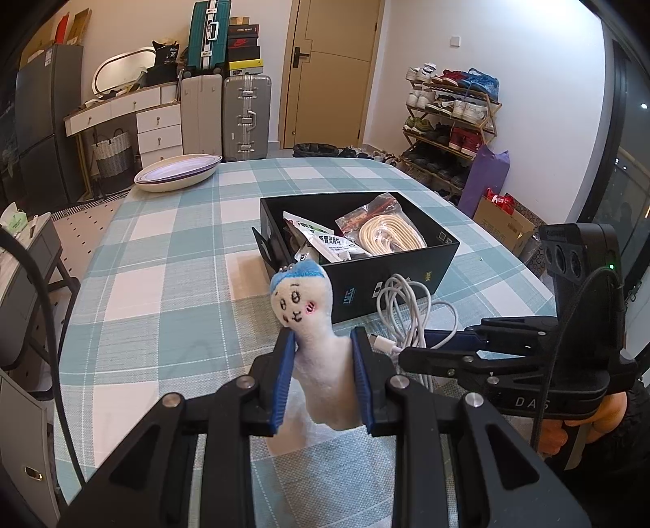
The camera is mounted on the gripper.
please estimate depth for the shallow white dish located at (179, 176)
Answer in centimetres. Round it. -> 38 centimetres
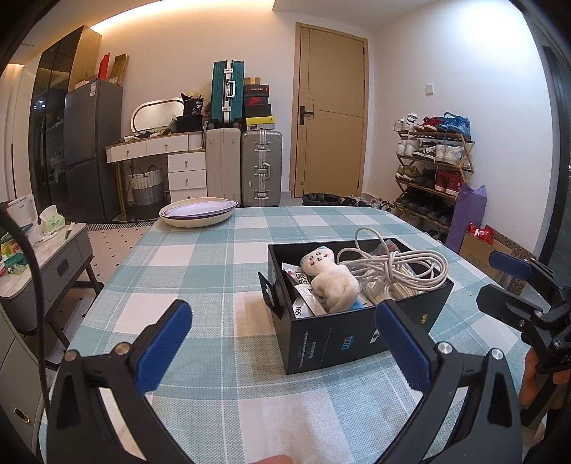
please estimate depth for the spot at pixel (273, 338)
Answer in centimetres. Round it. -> 21 centimetres
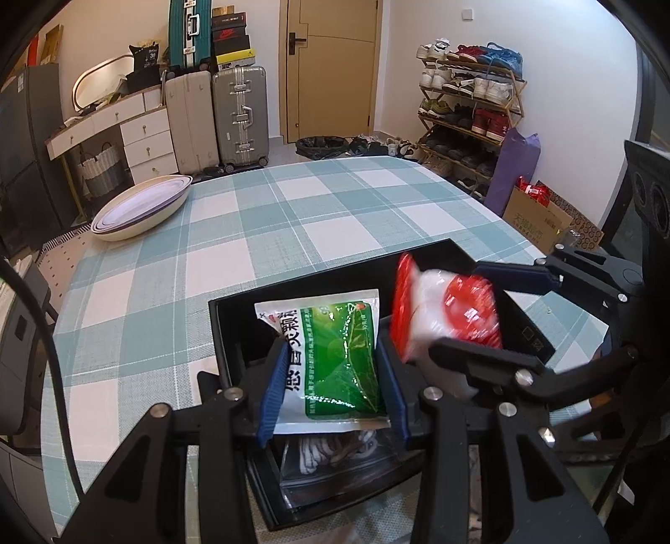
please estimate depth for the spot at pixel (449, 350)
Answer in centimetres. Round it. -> 10 centimetres
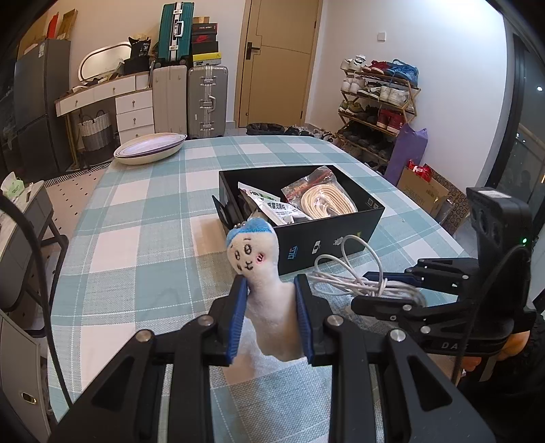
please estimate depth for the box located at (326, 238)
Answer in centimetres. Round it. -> 22 centimetres
